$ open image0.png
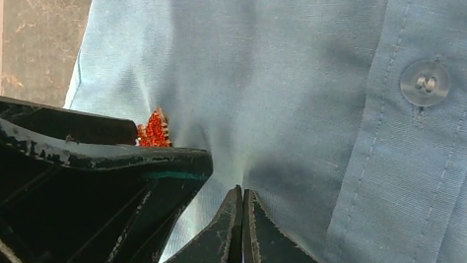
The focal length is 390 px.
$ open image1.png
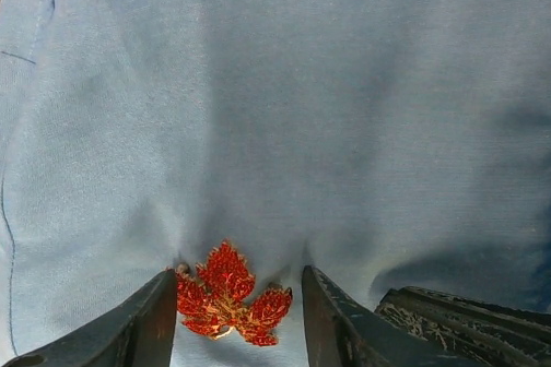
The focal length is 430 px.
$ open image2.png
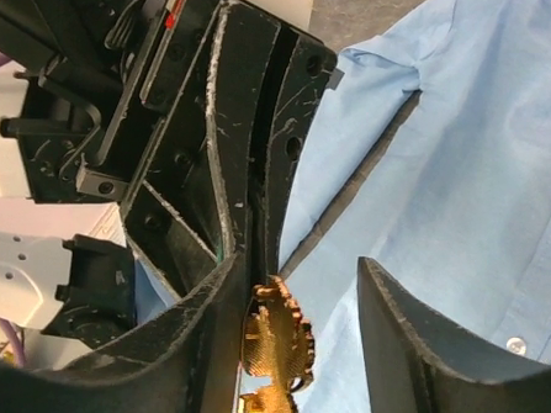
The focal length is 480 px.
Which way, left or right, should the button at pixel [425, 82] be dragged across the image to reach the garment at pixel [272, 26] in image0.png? left
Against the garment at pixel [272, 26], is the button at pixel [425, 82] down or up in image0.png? down
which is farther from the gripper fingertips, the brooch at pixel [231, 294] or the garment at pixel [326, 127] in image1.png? the garment
